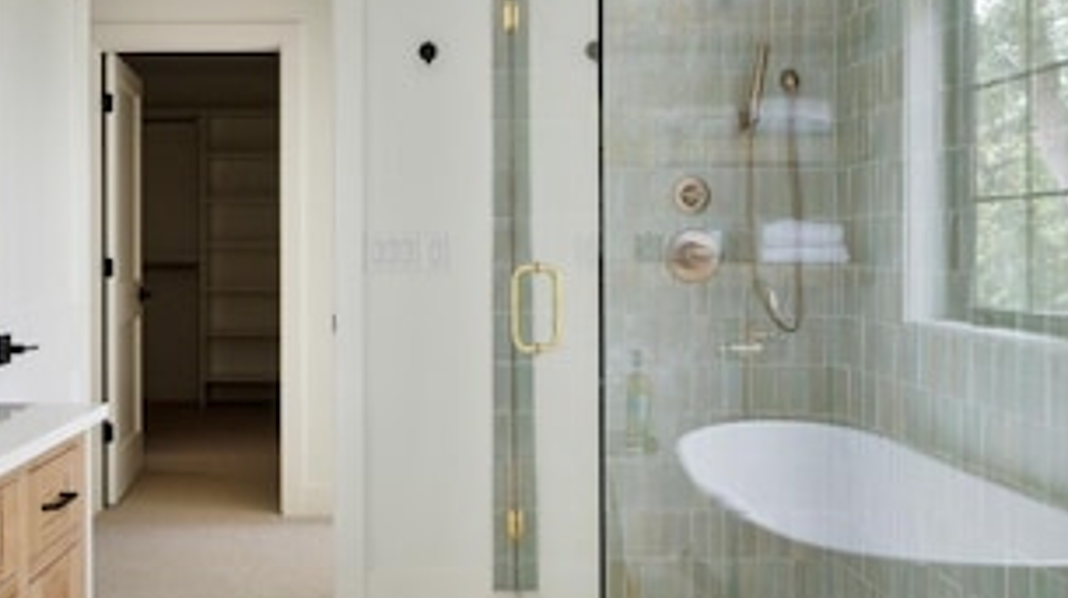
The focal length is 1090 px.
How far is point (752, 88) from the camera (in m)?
1.92
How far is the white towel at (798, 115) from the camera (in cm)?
190.5
